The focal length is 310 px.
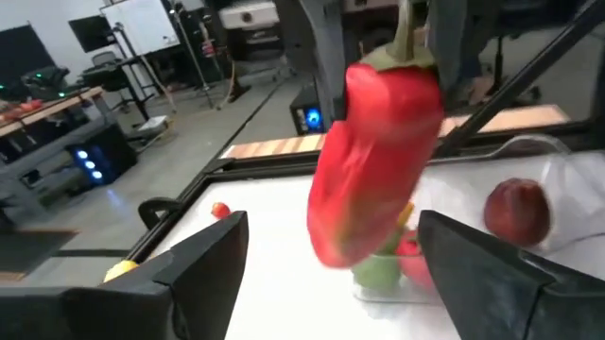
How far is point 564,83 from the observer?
7.476ft

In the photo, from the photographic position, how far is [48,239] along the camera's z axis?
2.522m

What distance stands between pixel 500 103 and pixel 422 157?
0.443m

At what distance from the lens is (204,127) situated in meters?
3.959

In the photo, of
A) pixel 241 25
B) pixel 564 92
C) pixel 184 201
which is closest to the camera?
pixel 241 25

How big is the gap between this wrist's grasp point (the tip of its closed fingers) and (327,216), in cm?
3.2

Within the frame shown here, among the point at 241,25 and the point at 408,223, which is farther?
the point at 408,223

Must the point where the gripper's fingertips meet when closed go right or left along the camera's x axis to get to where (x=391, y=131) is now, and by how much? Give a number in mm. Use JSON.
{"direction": "right", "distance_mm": 21}

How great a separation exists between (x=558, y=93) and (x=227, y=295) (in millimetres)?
2870

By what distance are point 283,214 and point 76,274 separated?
2171mm

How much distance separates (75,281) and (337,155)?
2.457 meters

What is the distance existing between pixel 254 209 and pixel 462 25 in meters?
0.517

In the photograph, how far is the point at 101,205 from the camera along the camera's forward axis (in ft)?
9.310

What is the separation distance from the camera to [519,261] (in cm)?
6.8

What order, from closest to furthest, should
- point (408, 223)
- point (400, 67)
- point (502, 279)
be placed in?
point (502, 279), point (400, 67), point (408, 223)

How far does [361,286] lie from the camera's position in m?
0.373

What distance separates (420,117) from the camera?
0.108m

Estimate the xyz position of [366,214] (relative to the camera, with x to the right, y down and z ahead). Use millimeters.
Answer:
(27, 19, 137)

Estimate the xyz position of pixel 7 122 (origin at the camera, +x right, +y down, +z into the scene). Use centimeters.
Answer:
(-256.9, -43.6, 261.0)

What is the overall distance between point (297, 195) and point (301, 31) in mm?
446

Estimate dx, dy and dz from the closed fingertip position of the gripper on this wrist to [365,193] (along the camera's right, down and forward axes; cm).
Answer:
(1.5, -1.1, 1.9)

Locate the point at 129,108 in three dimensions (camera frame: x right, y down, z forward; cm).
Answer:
(-292.6, -108.2, 506.5)

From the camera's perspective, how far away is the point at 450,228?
88 mm

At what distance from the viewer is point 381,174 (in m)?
0.123

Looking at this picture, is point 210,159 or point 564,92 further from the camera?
point 210,159

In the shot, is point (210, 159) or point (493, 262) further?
point (210, 159)

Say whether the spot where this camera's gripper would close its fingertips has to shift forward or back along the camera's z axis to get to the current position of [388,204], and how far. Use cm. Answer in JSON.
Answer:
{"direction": "forward", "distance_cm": 2.6}
